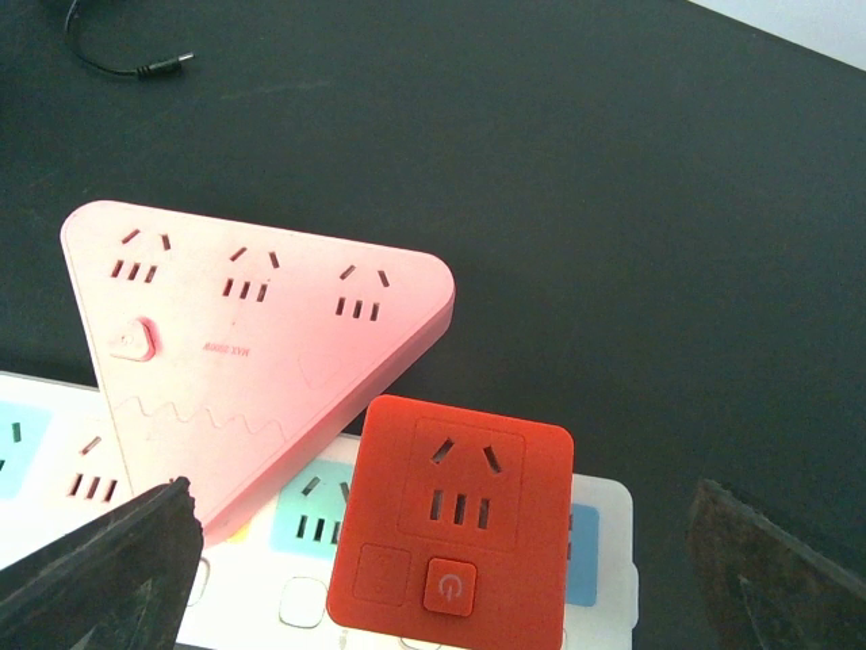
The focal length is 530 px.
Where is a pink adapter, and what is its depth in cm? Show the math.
Pixel: (241, 339)
Edge pixels: (211, 544), (264, 226)
Size in pixels = √((264 − 211)² + (544 − 226)²) = 322 px
Real size ≈ 11.1 cm
Depth = focal length × real size / size in pixels = 530 × 11.1 / 322 = 18.3 cm
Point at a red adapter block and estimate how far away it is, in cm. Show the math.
Pixel: (452, 551)
Edge pixels: (348, 507), (567, 547)
Size in pixels = √((567 − 348)² + (547 − 507)²) = 223 px
Real size ≈ 5.6 cm
Depth = focal length × real size / size in pixels = 530 × 5.6 / 223 = 13.3 cm
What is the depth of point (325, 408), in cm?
17.2
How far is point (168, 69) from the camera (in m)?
0.31
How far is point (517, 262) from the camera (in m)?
0.27
